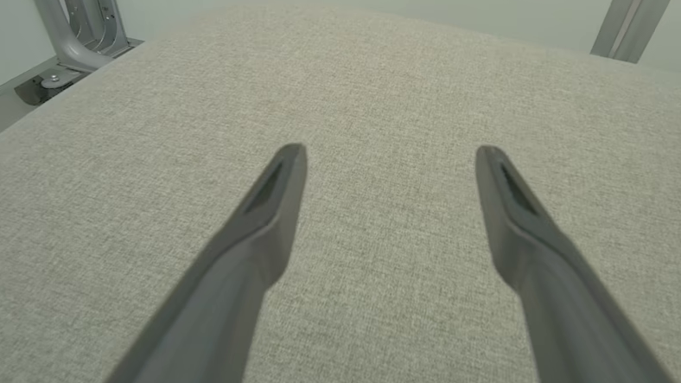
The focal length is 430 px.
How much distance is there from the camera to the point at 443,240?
214 mm

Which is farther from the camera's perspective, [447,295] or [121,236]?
[121,236]

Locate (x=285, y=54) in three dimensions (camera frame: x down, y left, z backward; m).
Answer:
(-0.114, 0.046, -0.346)

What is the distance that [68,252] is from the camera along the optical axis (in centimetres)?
21.5

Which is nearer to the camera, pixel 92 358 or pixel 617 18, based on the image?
pixel 92 358

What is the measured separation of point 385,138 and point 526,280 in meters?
0.197

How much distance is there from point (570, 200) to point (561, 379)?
7.75 inches

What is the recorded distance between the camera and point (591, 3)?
24.06 inches

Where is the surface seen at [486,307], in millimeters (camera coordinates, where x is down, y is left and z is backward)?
(52, -66, -192)

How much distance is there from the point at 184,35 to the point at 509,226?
38.7 centimetres

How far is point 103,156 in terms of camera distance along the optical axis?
0.855ft

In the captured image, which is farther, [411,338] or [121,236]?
[121,236]

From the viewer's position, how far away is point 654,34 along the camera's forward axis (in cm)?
60.3

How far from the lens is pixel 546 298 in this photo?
6.9cm

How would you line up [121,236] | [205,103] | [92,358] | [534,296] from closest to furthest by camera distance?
[534,296]
[92,358]
[121,236]
[205,103]

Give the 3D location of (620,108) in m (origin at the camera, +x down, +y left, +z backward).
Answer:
(-0.063, -0.215, -0.299)

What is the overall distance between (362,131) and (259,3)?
0.265 metres

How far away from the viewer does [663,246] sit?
21.0cm

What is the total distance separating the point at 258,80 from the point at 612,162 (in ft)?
0.828

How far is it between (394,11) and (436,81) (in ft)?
1.559

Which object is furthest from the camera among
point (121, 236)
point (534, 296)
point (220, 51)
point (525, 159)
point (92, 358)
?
point (220, 51)

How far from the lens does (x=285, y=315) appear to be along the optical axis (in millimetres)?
192

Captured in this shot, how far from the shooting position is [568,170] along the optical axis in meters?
0.247
